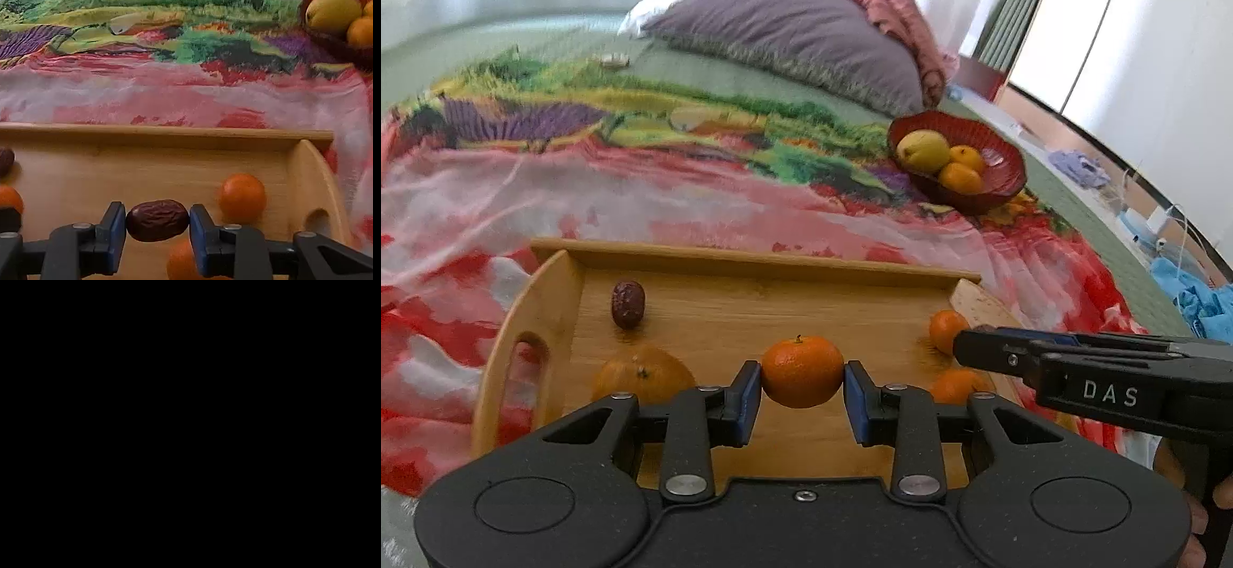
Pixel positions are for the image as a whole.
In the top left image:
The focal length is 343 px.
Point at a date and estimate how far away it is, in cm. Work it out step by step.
Position in the image: (157, 226)
Edges: (154, 200), (160, 241)
Apparent span = √((160 - 154)² + (241 - 200)²) = 41 px
Physical span ≈ 1.7 cm
Depth = focal length · physical span / apparent span = 343 · 1.7 / 41 = 14.2 cm
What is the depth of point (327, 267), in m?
0.068
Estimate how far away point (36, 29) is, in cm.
57.0
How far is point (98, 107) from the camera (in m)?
0.379
